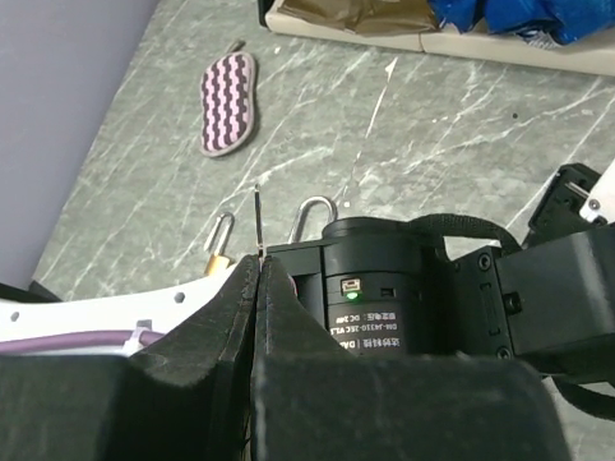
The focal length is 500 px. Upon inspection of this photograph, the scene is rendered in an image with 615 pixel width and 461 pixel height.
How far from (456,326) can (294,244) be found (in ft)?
0.254

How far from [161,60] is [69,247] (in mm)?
332

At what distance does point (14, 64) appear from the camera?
728mm

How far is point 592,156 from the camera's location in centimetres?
42.2

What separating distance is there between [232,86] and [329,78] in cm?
14.0

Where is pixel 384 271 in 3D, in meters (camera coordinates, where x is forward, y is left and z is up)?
(0.205, -0.031, -0.016)

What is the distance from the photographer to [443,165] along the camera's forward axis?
0.487 meters

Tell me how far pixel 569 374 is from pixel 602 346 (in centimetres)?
3.2

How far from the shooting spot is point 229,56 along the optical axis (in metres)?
0.674

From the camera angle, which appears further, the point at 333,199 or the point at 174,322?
the point at 333,199

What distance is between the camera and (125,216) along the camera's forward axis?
0.718 m

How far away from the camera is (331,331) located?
0.659 feet

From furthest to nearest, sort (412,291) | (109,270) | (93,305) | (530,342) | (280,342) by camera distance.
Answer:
(109,270), (93,305), (412,291), (530,342), (280,342)

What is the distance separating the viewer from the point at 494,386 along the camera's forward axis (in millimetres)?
35

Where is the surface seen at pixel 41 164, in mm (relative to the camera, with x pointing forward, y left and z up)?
(798, 440, 109)

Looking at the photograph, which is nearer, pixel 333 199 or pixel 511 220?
pixel 511 220

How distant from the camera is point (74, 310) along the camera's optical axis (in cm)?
23.7

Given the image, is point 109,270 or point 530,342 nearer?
point 530,342

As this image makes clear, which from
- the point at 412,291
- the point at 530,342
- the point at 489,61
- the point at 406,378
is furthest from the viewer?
the point at 489,61

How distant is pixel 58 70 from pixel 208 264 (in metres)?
0.457

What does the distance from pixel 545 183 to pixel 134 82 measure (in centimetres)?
65.3

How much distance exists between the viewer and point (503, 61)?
0.480 meters

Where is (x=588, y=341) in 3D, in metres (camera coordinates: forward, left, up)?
(0.167, -0.090, -0.035)
